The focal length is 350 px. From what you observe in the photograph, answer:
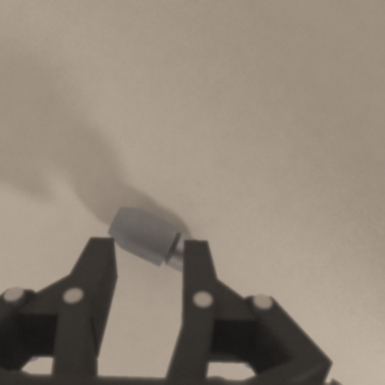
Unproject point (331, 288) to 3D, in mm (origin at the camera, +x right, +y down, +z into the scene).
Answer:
(58, 40, 149)

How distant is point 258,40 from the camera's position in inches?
5.23

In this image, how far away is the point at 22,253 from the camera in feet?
0.467

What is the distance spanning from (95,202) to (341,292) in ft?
0.358

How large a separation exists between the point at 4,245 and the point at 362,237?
0.483 feet

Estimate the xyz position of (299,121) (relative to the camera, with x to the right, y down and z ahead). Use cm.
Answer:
(4.2, -2.8, 13.8)

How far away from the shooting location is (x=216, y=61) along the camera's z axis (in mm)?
134

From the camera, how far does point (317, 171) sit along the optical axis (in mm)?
141

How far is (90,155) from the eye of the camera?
137 mm

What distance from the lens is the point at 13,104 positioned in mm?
133

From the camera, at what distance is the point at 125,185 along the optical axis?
14.0 centimetres

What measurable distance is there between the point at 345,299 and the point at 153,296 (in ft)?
0.265

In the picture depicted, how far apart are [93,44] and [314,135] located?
9.2 centimetres

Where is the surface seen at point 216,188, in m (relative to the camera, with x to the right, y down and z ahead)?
(0.009, -0.001, 0.141)

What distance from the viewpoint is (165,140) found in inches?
5.41

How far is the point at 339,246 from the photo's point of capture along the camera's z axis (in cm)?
14.6
